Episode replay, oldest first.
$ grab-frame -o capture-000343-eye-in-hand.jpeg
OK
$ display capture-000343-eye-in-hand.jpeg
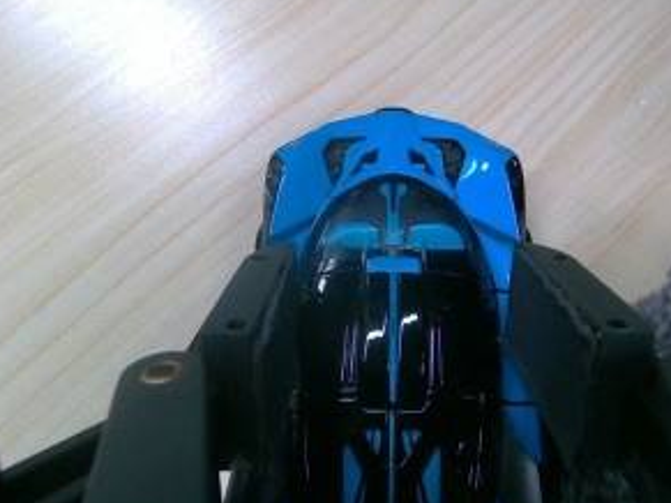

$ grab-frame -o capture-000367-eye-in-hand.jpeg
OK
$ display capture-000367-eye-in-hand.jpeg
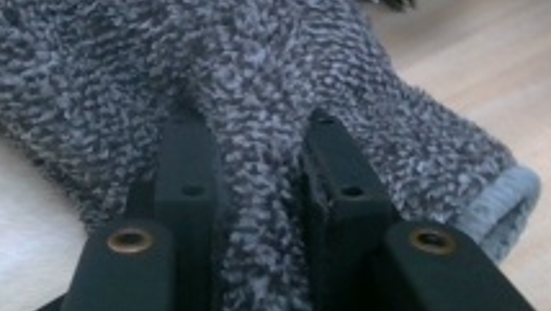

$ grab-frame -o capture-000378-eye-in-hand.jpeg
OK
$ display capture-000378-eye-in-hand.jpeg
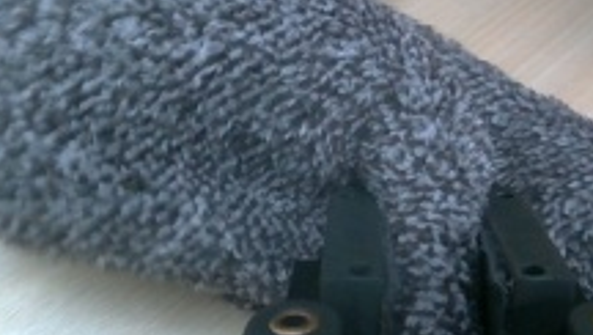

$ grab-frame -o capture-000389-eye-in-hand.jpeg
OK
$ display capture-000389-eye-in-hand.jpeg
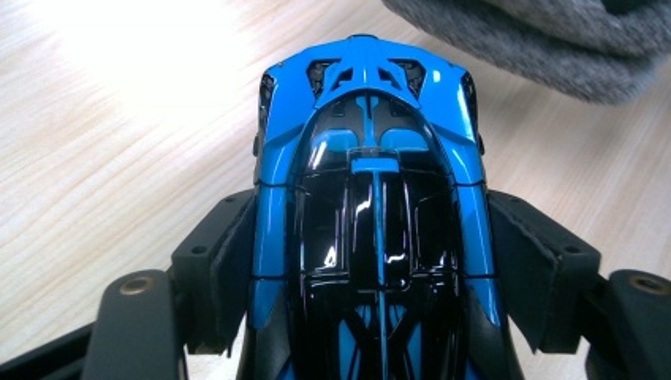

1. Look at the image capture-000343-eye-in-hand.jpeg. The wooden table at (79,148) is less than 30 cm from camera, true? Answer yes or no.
yes
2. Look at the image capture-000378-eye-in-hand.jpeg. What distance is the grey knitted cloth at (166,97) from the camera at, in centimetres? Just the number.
9.0
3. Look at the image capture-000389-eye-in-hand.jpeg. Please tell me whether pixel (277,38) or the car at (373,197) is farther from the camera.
pixel (277,38)
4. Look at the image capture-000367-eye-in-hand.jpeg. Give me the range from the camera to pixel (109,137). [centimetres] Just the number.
8.3
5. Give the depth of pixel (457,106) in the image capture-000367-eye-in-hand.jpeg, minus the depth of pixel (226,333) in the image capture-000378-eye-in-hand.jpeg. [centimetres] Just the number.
4.7
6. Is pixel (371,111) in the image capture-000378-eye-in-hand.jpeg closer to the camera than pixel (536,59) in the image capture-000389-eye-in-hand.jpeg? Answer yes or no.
yes
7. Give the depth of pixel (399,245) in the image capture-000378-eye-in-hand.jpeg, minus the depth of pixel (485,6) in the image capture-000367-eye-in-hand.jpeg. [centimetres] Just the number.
-8.8
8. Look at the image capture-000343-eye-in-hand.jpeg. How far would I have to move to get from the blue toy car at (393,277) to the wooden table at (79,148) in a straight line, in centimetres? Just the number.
13.6
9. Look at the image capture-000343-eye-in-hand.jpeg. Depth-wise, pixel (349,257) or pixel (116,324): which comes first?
pixel (349,257)
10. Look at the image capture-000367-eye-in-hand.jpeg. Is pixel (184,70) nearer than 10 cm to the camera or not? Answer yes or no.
yes
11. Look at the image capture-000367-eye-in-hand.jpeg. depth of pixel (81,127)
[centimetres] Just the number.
8.2
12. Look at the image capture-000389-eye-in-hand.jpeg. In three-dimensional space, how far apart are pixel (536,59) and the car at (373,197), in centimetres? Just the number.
14.0
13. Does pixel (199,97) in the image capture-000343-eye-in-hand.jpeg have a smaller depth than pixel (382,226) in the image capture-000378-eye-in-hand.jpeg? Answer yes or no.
no
